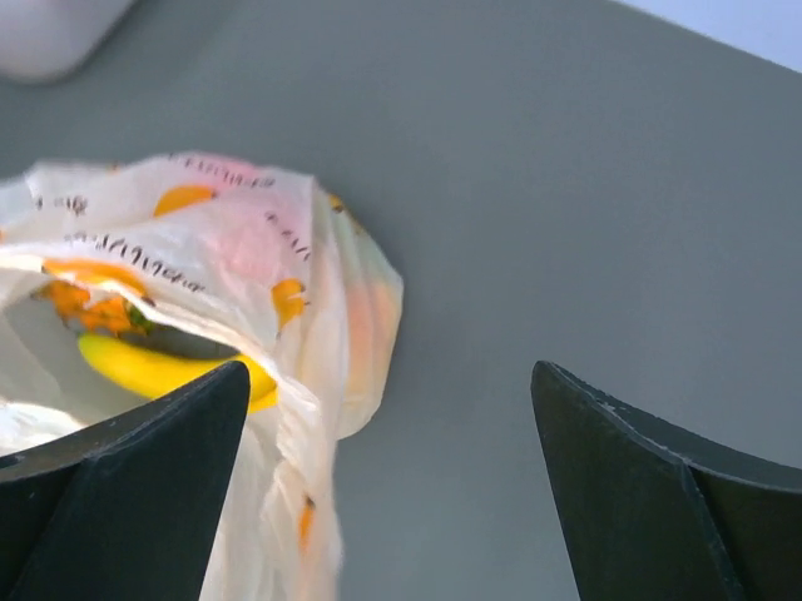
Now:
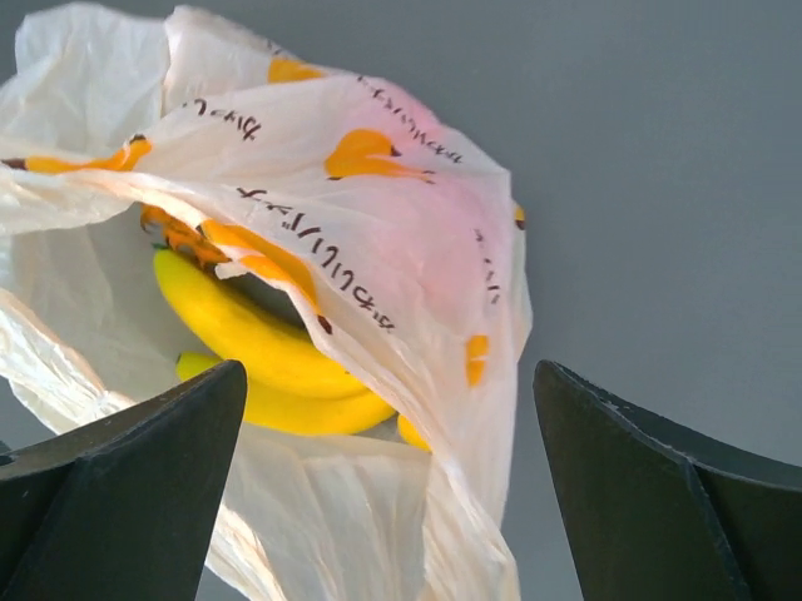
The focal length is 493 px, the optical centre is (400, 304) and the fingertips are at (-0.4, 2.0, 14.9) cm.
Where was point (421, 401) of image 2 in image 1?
[238, 331]
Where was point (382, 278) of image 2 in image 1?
[187, 260]
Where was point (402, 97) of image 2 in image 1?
[215, 158]
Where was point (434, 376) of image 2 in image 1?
[245, 313]
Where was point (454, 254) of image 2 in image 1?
[246, 233]
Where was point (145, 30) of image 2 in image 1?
[15, 189]
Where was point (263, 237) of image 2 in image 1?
[87, 259]
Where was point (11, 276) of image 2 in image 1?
out of view
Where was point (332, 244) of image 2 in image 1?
[135, 247]
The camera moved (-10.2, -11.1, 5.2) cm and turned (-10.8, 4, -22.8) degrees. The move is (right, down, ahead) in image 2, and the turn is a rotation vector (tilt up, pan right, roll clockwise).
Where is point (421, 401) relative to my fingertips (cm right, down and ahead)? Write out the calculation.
Same point in image 1: (238, 331)
Lens distortion: small
With the camera's turn undone = (238, 331) rotated by (10.8, -4, 22.8) degrees = (217, 164)
Shift in y = 164 - 401 = -237 px
Pixels from centre = 164 - 304 = -140 px
Depth = (focal length · move down - pixels from centre · move ahead) / shift = (493 · (-11.1) - (-140) · 5.2) / (-237) = (-5472.3 - (-728)) / (-237) = -4744.3 / (-237) = 20.0 cm
Right of the camera = (x - centre x) · depth / focal length = (421 - 400) · 20.0 / 493 = 0.9 cm
Down from the camera = (y - centre y) · depth / focal length = (401 - 304) · 20.0 / 493 = 3.9 cm
Offset = (right, down, depth) - fingertips = (0.9, 3.9, 20.0) - (-0.4, 2.0, 14.9) = (1.3, 1.9, 5.1) cm
Between the fingers? no
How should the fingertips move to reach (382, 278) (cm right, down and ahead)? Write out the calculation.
Same point in image 1: (187, 260)
Lens distortion: small
With the camera's turn undone = (187, 260) rotated by (10.8, -4, 22.8) degrees = (189, 68)
Shift in y = 68 - 278 = -210 px
Pixels from centre = 68 - 304 = -236 px
Depth = (focal length · move down - pixels from centre · move ahead) / shift = (493 · (-11.1) - (-236) · 5.2) / (-210) = (-5472.3 - (-1227.2)) / (-210) = -4245.1 / (-210) = 20.2 cm
Right of the camera = (x - centre x) · depth / focal length = (382 - 400) · 20.2 / 493 = -0.7 cm
Down from the camera = (y - centre y) · depth / focal length = (278 - 304) · 20.2 / 493 = -1.1 cm
Offset = (right, down, depth) - fingertips = (-0.7, -1.1, 20.2) - (-0.4, 2.0, 14.9) = (-0.3, -3.1, 5.3) cm
Between the fingers? no
